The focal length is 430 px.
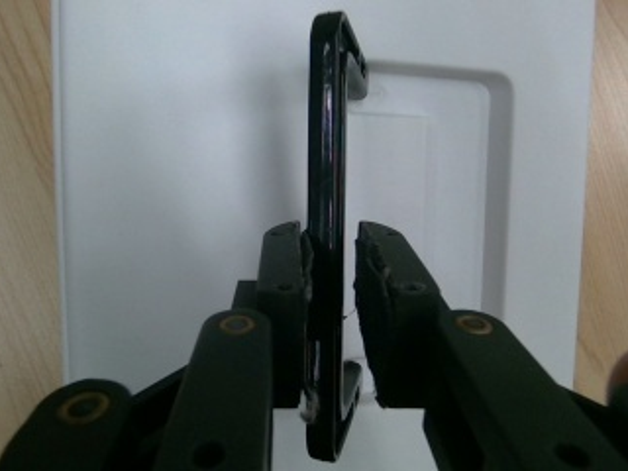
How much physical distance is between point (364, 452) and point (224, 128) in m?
0.12

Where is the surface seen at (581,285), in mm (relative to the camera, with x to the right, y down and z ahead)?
(119, 22, 194)

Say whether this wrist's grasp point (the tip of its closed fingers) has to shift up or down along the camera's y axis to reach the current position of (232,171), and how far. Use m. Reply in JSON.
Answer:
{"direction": "up", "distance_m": 0.025}

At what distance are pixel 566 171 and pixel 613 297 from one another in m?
0.08

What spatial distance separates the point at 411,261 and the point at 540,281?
0.316 feet

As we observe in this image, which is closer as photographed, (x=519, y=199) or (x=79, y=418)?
(x=79, y=418)

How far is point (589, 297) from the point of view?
19.5cm

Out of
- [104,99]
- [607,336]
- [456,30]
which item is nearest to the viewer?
[104,99]

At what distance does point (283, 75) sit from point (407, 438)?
0.428ft

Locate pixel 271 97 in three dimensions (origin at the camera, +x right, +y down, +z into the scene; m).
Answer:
(-0.013, -0.041, 0.127)

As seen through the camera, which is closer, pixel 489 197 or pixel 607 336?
pixel 489 197

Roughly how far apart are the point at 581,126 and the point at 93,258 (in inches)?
6.65

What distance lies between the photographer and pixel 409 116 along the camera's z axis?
5.58 inches

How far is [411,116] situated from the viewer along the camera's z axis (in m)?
0.14

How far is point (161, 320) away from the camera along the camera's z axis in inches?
4.85

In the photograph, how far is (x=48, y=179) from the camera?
0.451 feet

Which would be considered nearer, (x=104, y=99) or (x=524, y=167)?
(x=104, y=99)

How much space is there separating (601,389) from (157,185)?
21.3 centimetres

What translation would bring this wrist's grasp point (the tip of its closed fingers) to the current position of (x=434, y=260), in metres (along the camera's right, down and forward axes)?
(0.038, 0.002, 0.037)

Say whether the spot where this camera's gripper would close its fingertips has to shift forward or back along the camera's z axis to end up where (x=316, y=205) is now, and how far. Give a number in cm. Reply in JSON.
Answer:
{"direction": "back", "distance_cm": 2.3}

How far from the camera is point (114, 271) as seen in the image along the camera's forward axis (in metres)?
0.12

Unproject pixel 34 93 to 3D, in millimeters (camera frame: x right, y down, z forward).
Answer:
(-92, -47, 135)

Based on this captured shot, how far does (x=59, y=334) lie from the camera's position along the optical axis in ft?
0.47

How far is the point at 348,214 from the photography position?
13.7 centimetres

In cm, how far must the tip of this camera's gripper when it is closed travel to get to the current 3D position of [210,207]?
3.9

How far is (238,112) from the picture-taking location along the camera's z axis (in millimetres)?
124

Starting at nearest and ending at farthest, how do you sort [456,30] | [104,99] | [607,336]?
1. [104,99]
2. [456,30]
3. [607,336]
